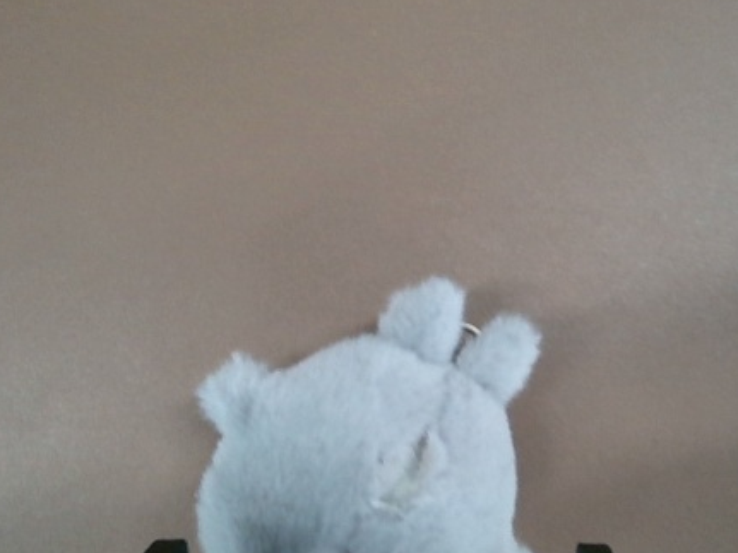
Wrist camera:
[INFO] extra camera distance pixel (672,497) compared to pixel (389,464): 2.1 in.
[INFO] viewer distance to pixel (122,303): 9.3 in.
[INFO] Distance (pixel (122,303), pixel (315,23)): 4.8 in.
[INFO] sensor-to-pixel (315,23) distance: 9.7 in.
[INFO] pixel (672,497) to pixel (511,149) dist: 5.2 in.
[INFO] pixel (406,216) distance from lens: 9.2 in.
[INFO] pixel (273,172) ↔ pixel (389,464) distance: 4.8 in.
[INFO] lens-to-pixel (273,172) distance: 9.4 in.
